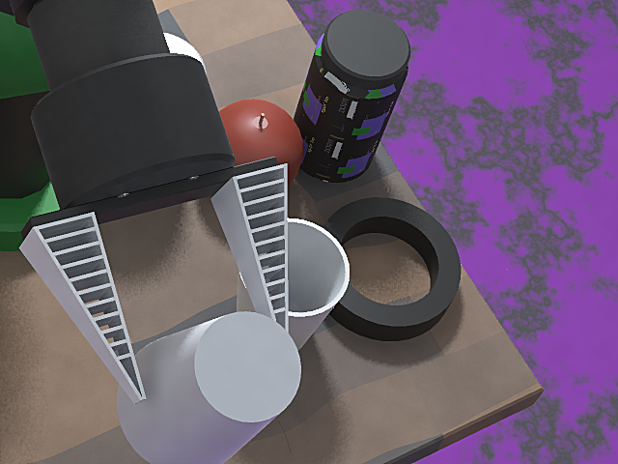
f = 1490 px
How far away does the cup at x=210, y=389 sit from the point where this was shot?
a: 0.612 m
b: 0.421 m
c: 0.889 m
a: 0.612 m
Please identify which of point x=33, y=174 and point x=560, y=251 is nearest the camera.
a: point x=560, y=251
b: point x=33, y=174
b: point x=33, y=174
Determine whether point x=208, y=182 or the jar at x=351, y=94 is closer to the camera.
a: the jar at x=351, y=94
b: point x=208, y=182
b: point x=208, y=182
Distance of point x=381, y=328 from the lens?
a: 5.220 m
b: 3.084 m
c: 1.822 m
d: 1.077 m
d: 1.077 m
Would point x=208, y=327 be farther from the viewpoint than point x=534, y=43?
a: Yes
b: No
b: No
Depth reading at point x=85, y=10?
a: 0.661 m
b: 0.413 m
a: 0.661 m
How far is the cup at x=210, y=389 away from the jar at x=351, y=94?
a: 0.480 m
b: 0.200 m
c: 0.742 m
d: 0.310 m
a: 0.480 m
